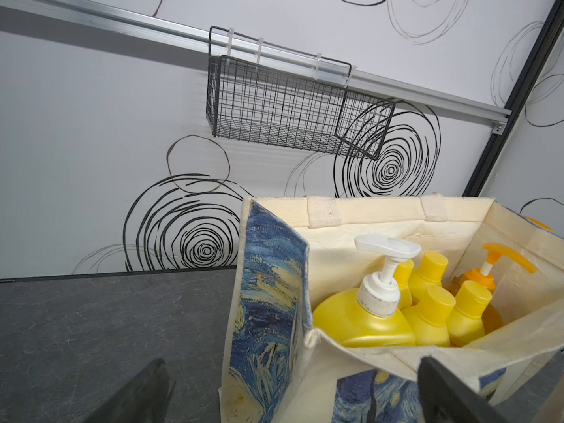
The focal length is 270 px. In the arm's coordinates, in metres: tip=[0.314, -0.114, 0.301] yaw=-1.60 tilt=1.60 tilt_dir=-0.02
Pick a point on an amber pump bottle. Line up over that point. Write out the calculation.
Amber pump bottle: pixel (485, 273)
Spot straight below the gripper: below the picture
Gap right in the picture ≈ 0.257 m
Gap up in the picture ≈ 0.204 m
Picture right, in the arm's axes = (cos(yaw), sin(yaw)) = (cos(-1.60), sin(-1.60)) = (-0.029, -1.000)
Picture up, in the arm's axes = (-sin(yaw), cos(yaw)) = (1.000, -0.029)
Move = gap right · picture right + gap up · picture up = 0.257 · (-0.029, -1.000) + 0.204 · (1.000, -0.029) = (0.197, -0.263) m
Target = tip + move = (0.314, -0.114) + (0.197, -0.263) = (0.511, -0.377) m
Length of the move = √(0.197² + (-0.263)²) = 0.329 m
Lined up before the move (within 0.02 m)? 0.329 ≥ 0.02, so no
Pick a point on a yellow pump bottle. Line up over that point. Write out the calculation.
Yellow pump bottle: pixel (362, 321)
Spot straight below the gripper: below the picture
Gap right in the picture ≈ 0.081 m
Gap up in the picture ≈ 0.112 m
Picture right, in the arm's axes = (cos(yaw), sin(yaw)) = (cos(-1.60), sin(-1.60)) = (-0.029, -1.000)
Picture up, in the arm's axes = (-sin(yaw), cos(yaw)) = (1.000, -0.029)
Move = gap right · picture right + gap up · picture up = 0.081 · (-0.029, -1.000) + 0.112 · (1.000, -0.029) = (0.110, -0.084) m
Target = tip + move = (0.314, -0.114) + (0.110, -0.084) = (0.424, -0.198) m
Length of the move = √(0.110² + (-0.084)²) = 0.138 m
Lined up before the move (within 0.02 m)? 0.138 ≥ 0.02, so no
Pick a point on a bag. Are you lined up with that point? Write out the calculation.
Bag: pixel (366, 222)
Spot straight below the gripper: below the picture
Gap right in the picture ≈ 0.095 m
Gap up in the picture ≈ 0.211 m
Picture right, in the arm's axes = (cos(yaw), sin(yaw)) = (cos(-1.60), sin(-1.60)) = (-0.029, -1.000)
Picture up, in the arm's axes = (-sin(yaw), cos(yaw)) = (1.000, -0.029)
Move = gap right · picture right + gap up · picture up = 0.095 · (-0.029, -1.000) + 0.211 · (1.000, -0.029) = (0.208, -0.101) m
Target = tip + move = (0.314, -0.114) + (0.208, -0.101) = (0.522, -0.215) m
Length of the move = √(0.208² + (-0.101)²) = 0.231 m
Lined up (within 0.02 m)? 0.231 ≥ 0.02, so no
